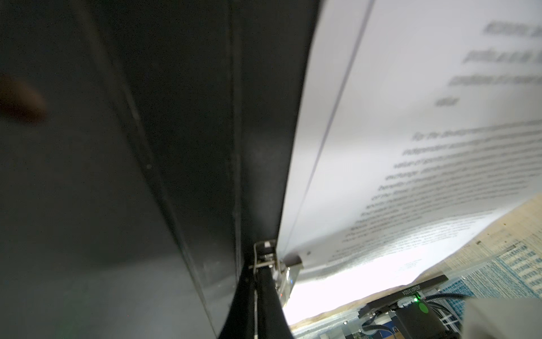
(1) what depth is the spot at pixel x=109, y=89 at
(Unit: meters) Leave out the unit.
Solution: 0.035
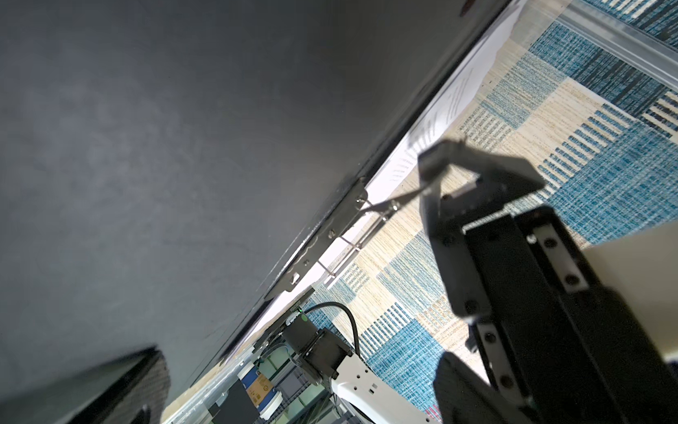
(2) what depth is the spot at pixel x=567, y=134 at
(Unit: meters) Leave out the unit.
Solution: 0.638
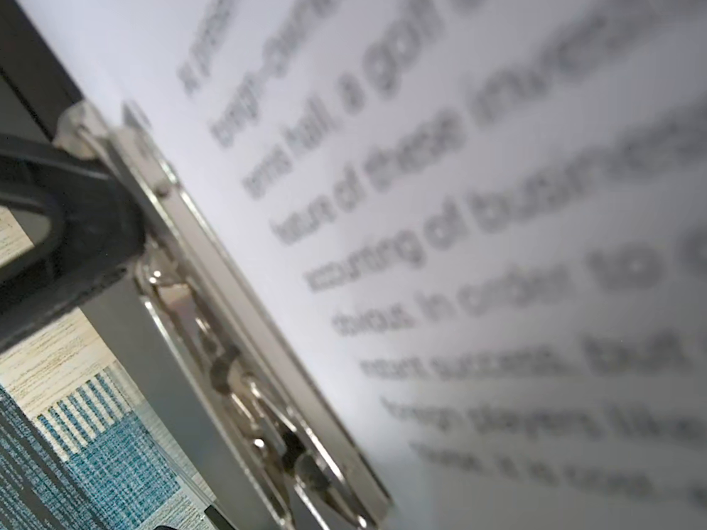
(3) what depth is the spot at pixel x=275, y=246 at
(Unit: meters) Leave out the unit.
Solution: 0.066
